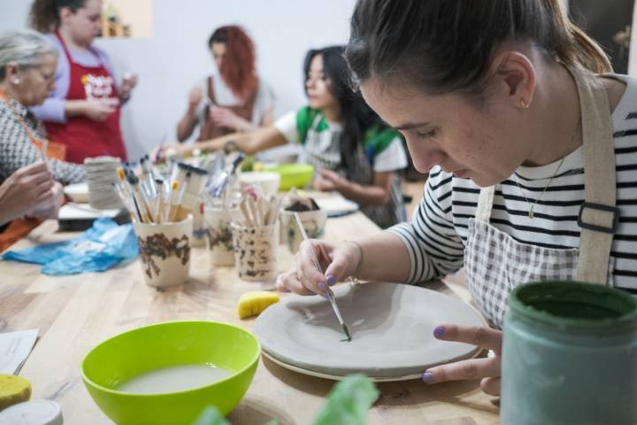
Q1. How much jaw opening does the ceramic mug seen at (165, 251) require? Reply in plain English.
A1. Around 10 cm across.

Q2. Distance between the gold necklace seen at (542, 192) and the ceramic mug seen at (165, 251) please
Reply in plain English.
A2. They're about 56 cm apart.

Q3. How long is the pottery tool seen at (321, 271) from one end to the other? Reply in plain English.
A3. Estimated 19 cm.

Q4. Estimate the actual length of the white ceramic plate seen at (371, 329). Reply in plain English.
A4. I'd say 29 cm.

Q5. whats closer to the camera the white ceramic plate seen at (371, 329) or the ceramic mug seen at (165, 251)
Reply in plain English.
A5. It's the white ceramic plate.

